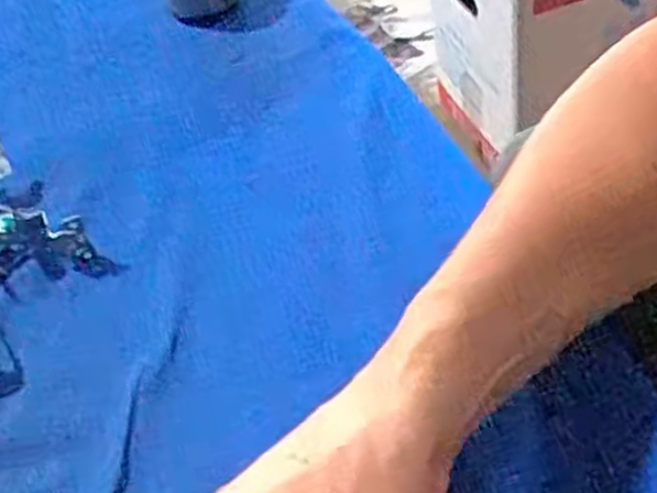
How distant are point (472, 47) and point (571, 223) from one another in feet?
2.91

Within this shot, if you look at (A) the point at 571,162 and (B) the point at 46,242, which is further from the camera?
(B) the point at 46,242

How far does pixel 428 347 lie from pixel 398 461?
0.151 ft

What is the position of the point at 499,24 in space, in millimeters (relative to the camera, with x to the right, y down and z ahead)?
(222, -289, 1101)

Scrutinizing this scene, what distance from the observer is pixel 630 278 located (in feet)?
1.26

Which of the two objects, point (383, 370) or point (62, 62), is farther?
point (62, 62)

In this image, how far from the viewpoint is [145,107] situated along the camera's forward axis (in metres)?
0.59

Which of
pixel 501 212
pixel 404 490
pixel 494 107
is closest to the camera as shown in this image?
pixel 404 490

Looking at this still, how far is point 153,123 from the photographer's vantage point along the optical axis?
58.9cm

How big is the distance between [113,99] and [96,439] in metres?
0.27

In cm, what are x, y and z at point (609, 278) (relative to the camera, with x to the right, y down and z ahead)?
(12.4, 1.4, 37.8)

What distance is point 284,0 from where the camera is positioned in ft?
2.12

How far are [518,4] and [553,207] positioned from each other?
0.76 m

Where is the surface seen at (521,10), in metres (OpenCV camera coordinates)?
(0.241, -0.296, 1.058)

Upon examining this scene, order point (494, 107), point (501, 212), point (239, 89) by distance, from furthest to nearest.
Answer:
point (494, 107)
point (239, 89)
point (501, 212)

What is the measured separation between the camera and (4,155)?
0.52m

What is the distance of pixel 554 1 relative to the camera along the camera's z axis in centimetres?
106.5

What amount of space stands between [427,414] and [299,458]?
0.159 feet

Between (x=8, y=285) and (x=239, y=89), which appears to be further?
(x=239, y=89)

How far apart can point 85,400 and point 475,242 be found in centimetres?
21.1

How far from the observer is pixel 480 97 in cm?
122.5

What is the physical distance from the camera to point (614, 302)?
1.256 ft

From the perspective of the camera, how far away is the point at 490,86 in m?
1.19
